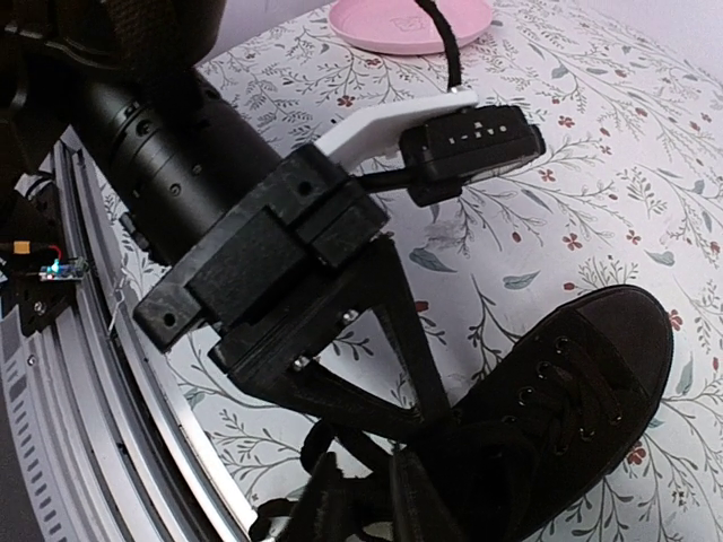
<question>Compute the norm of the vector from point (315, 114) to point (690, 339). [centimetres] A rough figure will do. Write numbers in words.</question>
<answer>thirty-six centimetres</answer>
<question>What distance separates point (119, 339) from the camera, in centimetres? A rough figure will do. Write numbers in words.</question>
<answer>twenty-five centimetres</answer>
<question>depth from camera for point (690, 339)
[centimetres] A rough figure will do. Write numbers in words.</question>
<answer>nineteen centimetres</answer>
<question>How much extra depth does point (679, 215) have over point (393, 330), in centimetres? A rough figure will do. Write numbers in words.</question>
<answer>twelve centimetres</answer>
<question>What is the distance between the camera and point (159, 295), in centimetres? A rough figure will do. Write numbers in words.</question>
<answer>eight centimetres</answer>
<question>I'd like to know the distance between point (679, 215) and point (159, 295). [centimetres] A rough figure will do. Write numbers in words.</question>
<answer>thirty-five centimetres</answer>
<question>Under 20 centimetres from the camera, point (315, 114)?</question>
<answer>no</answer>
